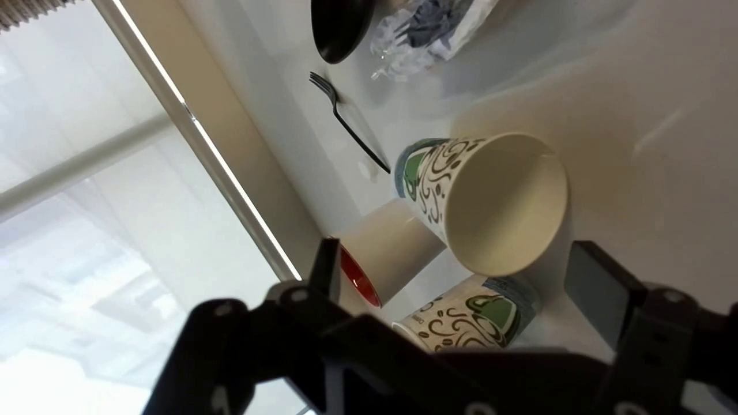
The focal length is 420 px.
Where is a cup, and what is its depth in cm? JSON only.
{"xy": [482, 186], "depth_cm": 25.6}
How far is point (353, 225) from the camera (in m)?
0.415
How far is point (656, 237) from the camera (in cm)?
23.0
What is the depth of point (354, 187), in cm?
63.4
